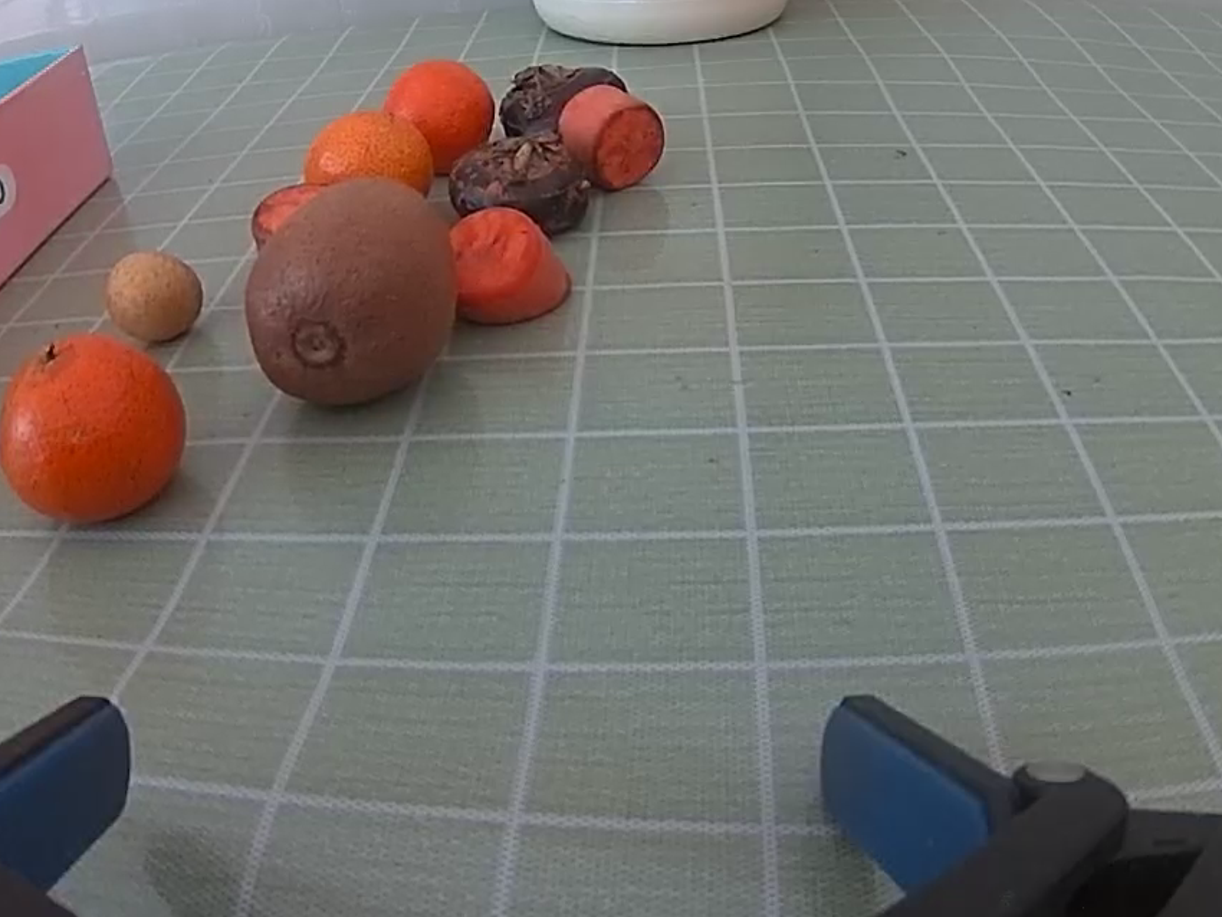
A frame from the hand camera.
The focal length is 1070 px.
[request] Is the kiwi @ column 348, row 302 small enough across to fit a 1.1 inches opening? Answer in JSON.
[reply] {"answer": false}
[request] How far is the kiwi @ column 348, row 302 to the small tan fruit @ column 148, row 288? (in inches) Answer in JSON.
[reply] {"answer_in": 3.3}
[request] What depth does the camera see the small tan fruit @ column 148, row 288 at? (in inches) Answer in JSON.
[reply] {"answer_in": 10.9}
